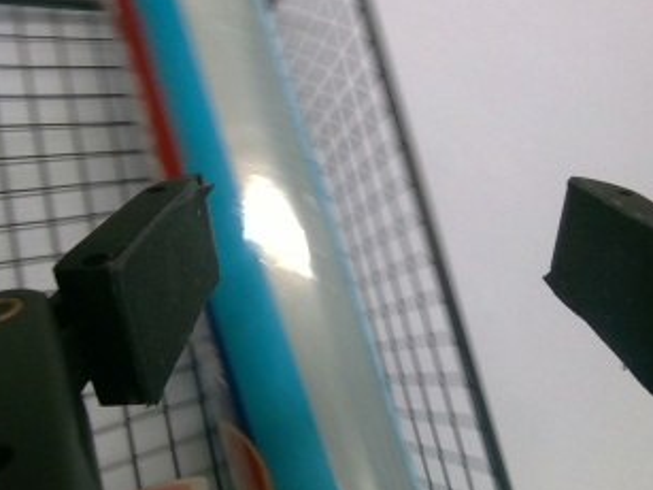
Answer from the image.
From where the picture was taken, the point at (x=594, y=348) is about 10.1in away.
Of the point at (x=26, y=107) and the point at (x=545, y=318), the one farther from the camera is the point at (x=545, y=318).
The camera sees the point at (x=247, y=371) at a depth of 5.3in.
